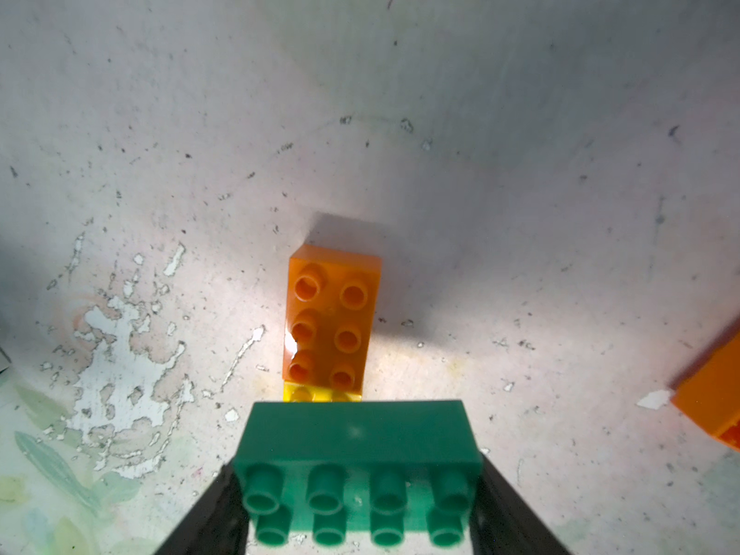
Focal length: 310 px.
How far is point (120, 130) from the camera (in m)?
0.123
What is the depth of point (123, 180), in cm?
12.9
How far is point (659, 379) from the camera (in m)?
0.131
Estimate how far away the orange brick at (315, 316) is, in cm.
11.3
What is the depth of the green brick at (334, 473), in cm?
7.6
